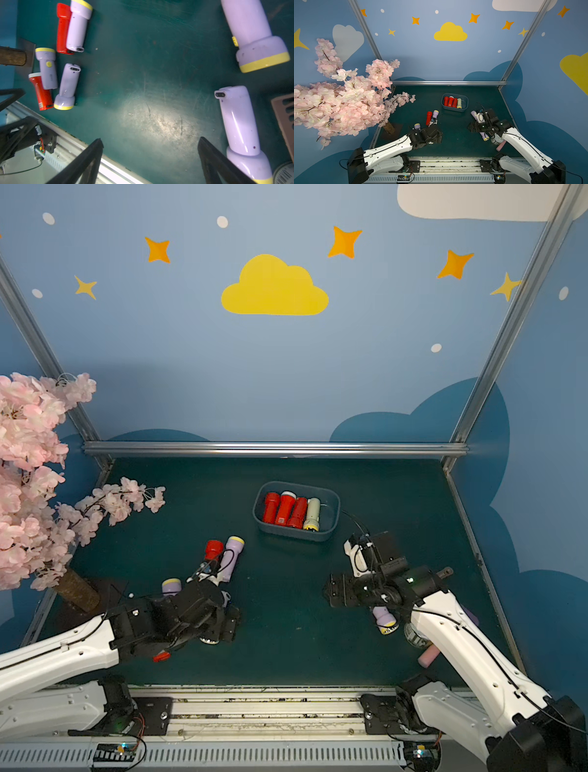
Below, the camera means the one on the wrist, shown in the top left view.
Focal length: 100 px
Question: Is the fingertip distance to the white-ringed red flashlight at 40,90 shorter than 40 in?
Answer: Yes

